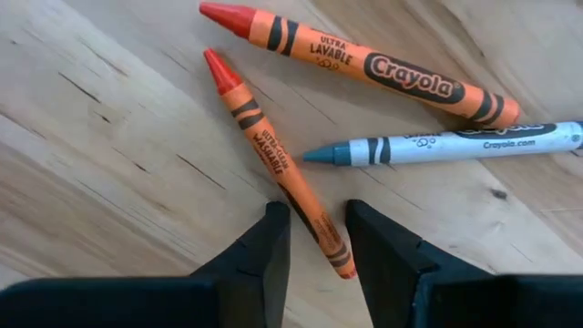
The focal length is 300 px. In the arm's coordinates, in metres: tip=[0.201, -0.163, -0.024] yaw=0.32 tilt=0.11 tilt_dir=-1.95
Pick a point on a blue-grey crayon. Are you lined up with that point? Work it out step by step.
Blue-grey crayon: at (556, 137)
Going straight down, the gripper lands at: (326, 214)
Error right in the image: about 0.057 m
Error up in the image: about 0.038 m
Image right, in the arm's axes = (cos(yaw), sin(yaw)) = (cos(0.32), sin(0.32)) = (0.949, 0.315)
Image up, in the arm's axes = (-sin(yaw), cos(yaw)) = (-0.315, 0.949)
Move = error right * image right + error up * image up = 0.057 * (0.949, 0.315) + 0.038 * (-0.315, 0.949) = (0.042, 0.054) m
Goal = tip + move = (0.201, -0.163) + (0.042, 0.054) = (0.243, -0.109) m
Length of the move = sqrt(0.042^2 + 0.054^2) = 0.068 m
Lined up (within 0.02 m)? 0.068 >= 0.02, so no
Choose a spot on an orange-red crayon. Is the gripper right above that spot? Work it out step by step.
Orange-red crayon: at (282, 35)
Going straight down, the gripper lands at: (326, 214)
Error right in the image: about -0.012 m
Error up in the image: about 0.061 m
Image right, in the arm's axes = (cos(yaw), sin(yaw)) = (cos(0.32), sin(0.32)) = (0.949, 0.315)
Image up, in the arm's axes = (-sin(yaw), cos(yaw)) = (-0.315, 0.949)
Move = error right * image right + error up * image up = -0.012 * (0.949, 0.315) + 0.061 * (-0.315, 0.949) = (-0.031, 0.054) m
Goal = tip + move = (0.201, -0.163) + (-0.031, 0.054) = (0.170, -0.109) m
Length of the move = sqrt((-0.031)^2 + 0.054^2) = 0.062 m
Lined up (within 0.02 m)? 0.062 >= 0.02, so no
